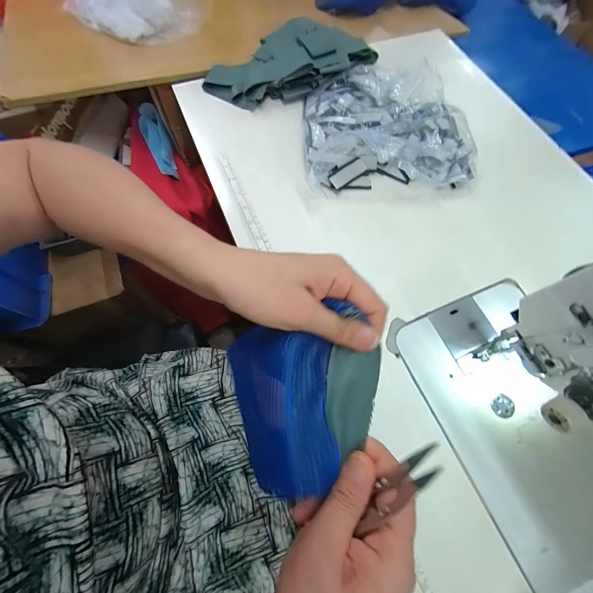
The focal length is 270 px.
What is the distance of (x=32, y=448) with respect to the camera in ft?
0.729

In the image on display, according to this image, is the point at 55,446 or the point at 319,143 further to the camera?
the point at 319,143

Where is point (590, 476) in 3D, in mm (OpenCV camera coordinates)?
(268, 164, 250)

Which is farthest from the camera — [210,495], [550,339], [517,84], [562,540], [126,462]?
[517,84]

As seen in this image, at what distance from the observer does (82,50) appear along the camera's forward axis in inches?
20.46

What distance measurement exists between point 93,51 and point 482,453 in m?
0.868

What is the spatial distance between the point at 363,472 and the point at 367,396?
46 mm

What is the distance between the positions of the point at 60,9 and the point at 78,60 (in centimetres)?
8.4

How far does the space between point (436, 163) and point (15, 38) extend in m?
0.793

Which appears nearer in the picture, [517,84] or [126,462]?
[126,462]

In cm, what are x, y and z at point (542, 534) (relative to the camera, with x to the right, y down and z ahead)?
(20.8, 20.1, 23.2)

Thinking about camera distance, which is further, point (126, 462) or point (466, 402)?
point (126, 462)

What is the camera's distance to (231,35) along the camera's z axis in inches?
20.87

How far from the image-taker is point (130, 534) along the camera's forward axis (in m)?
0.298

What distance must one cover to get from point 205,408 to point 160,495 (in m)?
0.108

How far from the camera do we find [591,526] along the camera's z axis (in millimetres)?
229

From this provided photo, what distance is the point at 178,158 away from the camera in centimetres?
58.4

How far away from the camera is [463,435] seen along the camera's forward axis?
0.279 meters

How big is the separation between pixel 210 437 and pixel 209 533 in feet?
0.361

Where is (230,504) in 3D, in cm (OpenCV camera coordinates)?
(-9.0, 28.4, 37.4)

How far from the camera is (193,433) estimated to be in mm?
388

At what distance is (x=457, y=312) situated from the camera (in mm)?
323

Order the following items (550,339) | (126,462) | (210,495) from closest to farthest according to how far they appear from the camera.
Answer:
(550,339), (126,462), (210,495)
